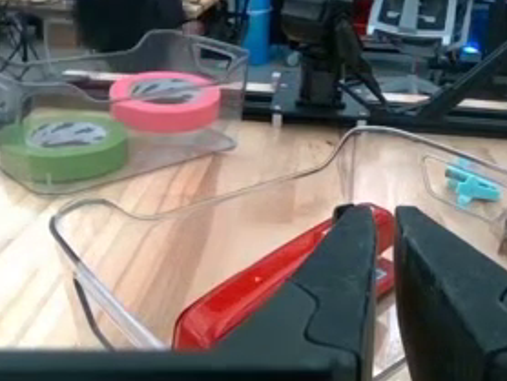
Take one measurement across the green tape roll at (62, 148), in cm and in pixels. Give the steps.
Actual size ≈ 6.6 cm
Edge pixels: (61, 113), (61, 183)
Size in pixels = 183 - 113 = 70 px
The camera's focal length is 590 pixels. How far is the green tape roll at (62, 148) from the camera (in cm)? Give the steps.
Depth = focal length · actual size / size in pixels = 590 · 6.6 / 70 = 55.6 cm
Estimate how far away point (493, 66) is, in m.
0.746
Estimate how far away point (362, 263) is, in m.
0.080
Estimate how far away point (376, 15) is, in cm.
344.2
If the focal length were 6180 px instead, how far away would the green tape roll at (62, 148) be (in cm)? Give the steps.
Depth = focal length · actual size / size in pixels = 6180 · 6.6 / 70 = 582.7 cm
